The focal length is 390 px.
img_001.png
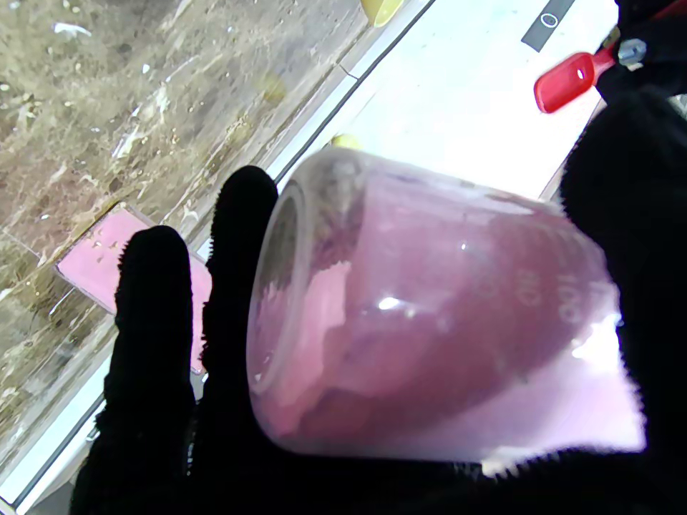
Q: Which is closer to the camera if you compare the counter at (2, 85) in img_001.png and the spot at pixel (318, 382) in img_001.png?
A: The spot at pixel (318, 382) in img_001.png
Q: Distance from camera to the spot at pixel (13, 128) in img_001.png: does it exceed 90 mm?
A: Yes
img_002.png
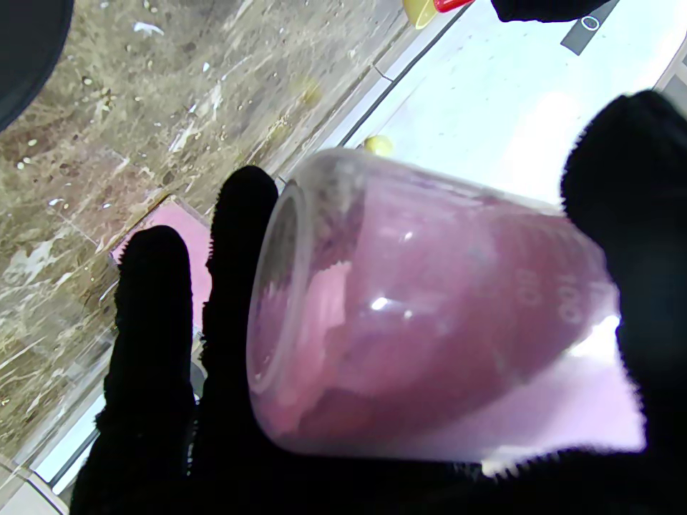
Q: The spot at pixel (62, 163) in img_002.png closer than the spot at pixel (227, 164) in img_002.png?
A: Yes
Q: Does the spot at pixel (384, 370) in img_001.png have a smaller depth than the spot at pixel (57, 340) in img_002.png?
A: Yes
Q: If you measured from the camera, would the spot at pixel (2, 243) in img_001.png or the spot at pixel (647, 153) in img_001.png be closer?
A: The spot at pixel (647, 153) in img_001.png
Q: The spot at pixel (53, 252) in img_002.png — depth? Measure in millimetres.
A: 182 mm
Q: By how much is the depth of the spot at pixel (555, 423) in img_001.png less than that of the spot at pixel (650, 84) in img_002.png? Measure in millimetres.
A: 527 mm
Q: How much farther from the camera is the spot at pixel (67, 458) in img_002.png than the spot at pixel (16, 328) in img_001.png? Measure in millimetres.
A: 227 mm
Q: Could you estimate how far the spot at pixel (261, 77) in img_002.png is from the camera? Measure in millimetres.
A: 246 mm
